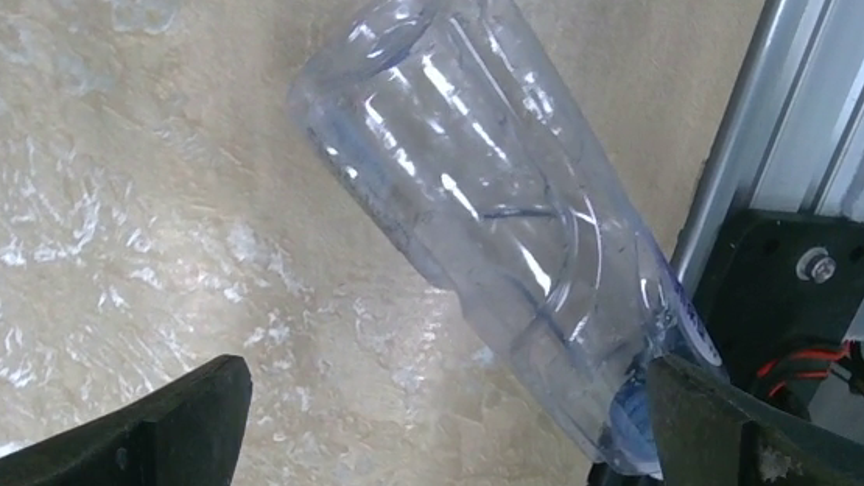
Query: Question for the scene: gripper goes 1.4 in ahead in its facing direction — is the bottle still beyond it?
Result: yes
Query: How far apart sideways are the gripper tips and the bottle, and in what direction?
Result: left by 0.2 in
